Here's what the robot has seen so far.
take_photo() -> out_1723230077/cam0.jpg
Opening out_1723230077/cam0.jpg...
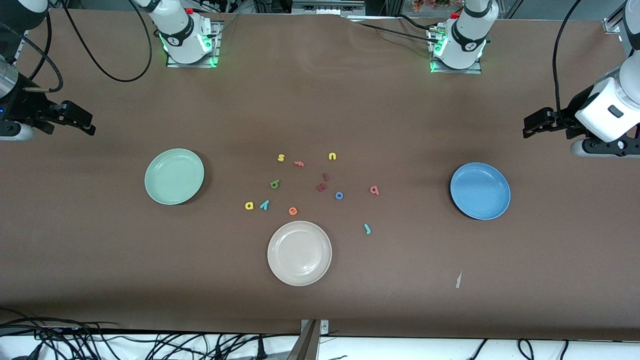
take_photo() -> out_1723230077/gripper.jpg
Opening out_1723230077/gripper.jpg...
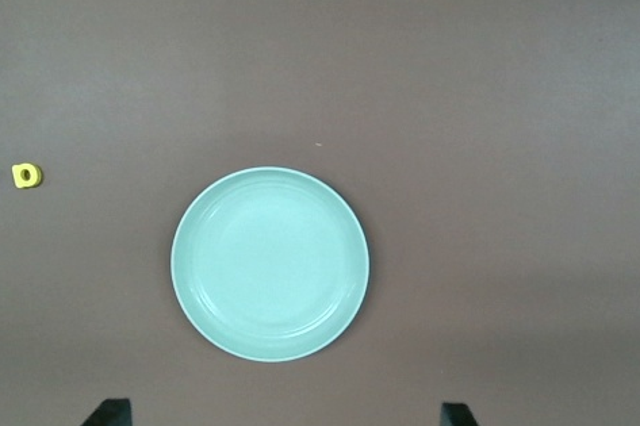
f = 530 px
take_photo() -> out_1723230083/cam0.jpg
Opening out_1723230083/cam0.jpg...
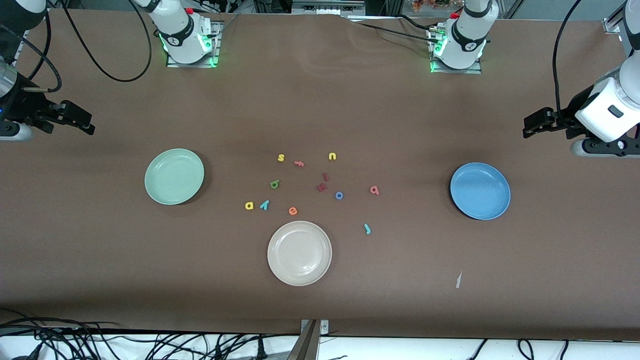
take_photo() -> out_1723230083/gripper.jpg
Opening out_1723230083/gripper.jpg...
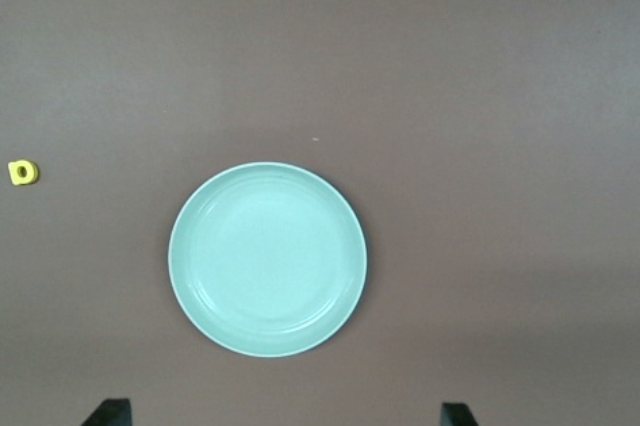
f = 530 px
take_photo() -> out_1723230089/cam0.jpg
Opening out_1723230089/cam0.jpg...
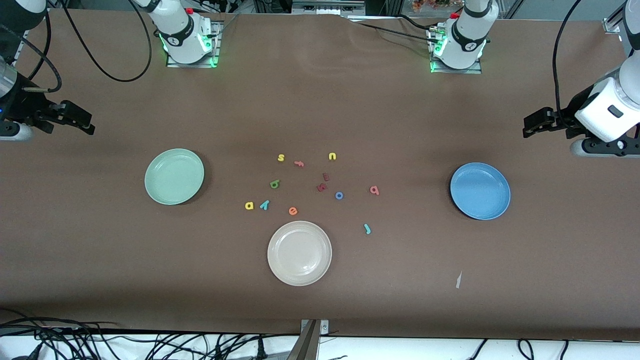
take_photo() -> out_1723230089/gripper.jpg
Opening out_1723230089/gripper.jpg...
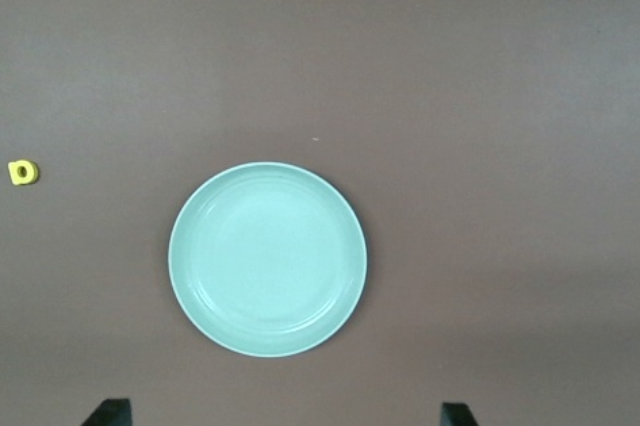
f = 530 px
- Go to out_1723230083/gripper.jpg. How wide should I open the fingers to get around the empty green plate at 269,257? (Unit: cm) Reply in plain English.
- My estimate is 20.0 cm.
